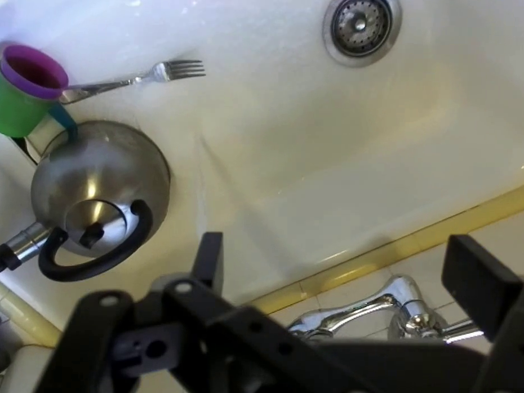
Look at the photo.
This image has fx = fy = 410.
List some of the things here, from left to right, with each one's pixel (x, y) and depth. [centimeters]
metal fork: [168, 71]; 57.4 cm
metal sink drain: [356, 33]; 57.8 cm
chrome faucet: [412, 318]; 40.6 cm

